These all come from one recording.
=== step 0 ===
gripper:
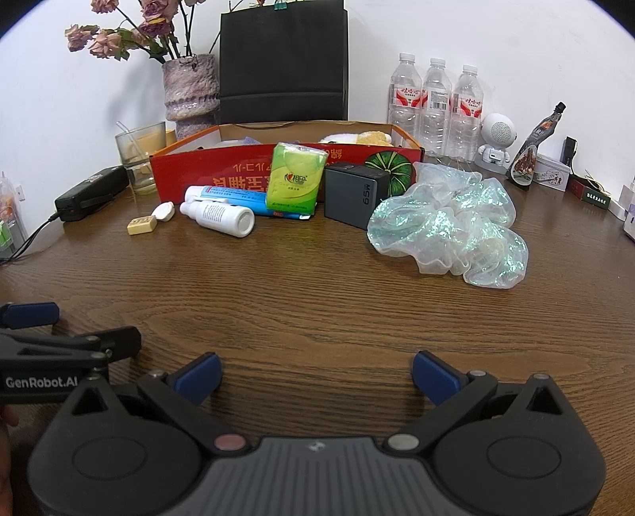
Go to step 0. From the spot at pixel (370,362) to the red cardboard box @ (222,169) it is 27.1cm.
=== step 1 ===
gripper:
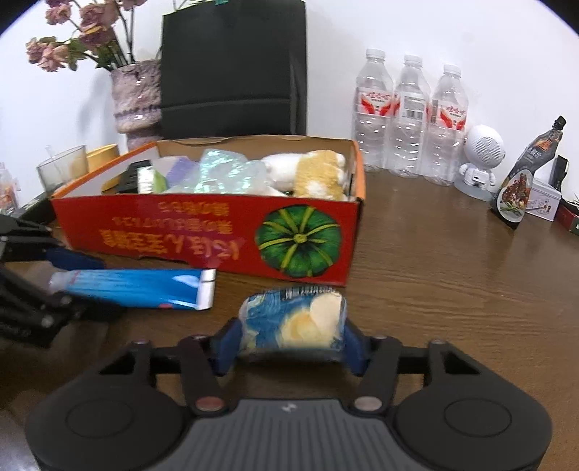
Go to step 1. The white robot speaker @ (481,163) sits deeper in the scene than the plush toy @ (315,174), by 8.8cm.
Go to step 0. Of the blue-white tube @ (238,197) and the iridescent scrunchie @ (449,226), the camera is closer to the iridescent scrunchie.
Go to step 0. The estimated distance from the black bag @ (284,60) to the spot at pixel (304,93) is 8.2cm.
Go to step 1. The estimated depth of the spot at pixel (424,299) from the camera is 19.2cm.
